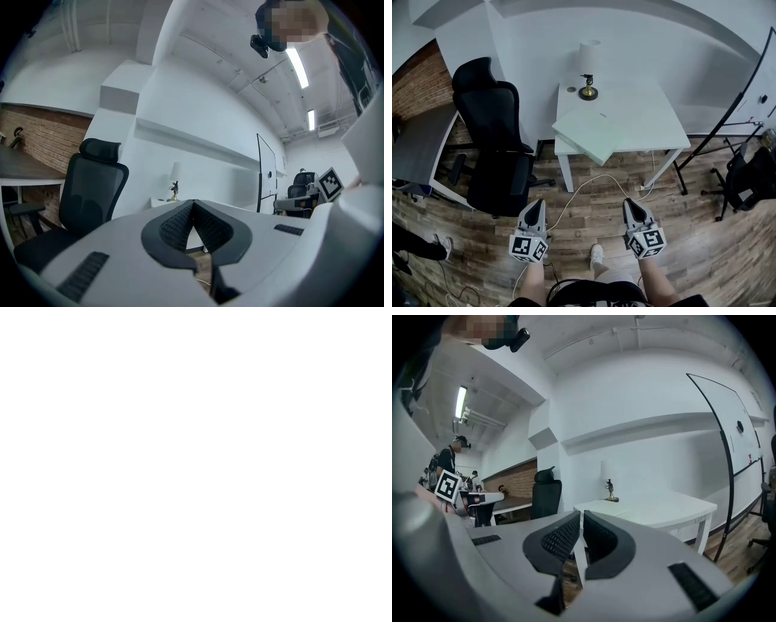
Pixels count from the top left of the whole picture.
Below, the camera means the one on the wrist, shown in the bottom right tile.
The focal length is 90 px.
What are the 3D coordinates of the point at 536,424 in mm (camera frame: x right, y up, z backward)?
(-629, 560, -1056)

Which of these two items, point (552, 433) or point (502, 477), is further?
point (502, 477)

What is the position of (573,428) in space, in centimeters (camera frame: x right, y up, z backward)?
(-13.7, 45.5, -101.1)

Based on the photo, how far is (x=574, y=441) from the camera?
3.653 ft

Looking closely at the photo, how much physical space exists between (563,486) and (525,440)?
1.198m

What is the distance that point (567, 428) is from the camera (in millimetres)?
1048

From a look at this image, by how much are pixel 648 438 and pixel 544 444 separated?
4.113 feet

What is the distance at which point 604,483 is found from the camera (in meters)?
0.976

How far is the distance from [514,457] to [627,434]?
2.010 m

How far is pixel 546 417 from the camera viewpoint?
3.282 feet

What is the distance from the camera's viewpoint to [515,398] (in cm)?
165.9

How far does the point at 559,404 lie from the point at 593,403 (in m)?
0.541

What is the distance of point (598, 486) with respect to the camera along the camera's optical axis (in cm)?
99.8

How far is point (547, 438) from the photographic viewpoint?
105.8 cm

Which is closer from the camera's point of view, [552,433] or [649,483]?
[649,483]

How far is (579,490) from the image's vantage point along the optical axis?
108.4cm

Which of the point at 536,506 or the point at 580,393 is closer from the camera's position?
the point at 536,506

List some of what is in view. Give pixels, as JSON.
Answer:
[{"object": "table", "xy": [673, 509]}]
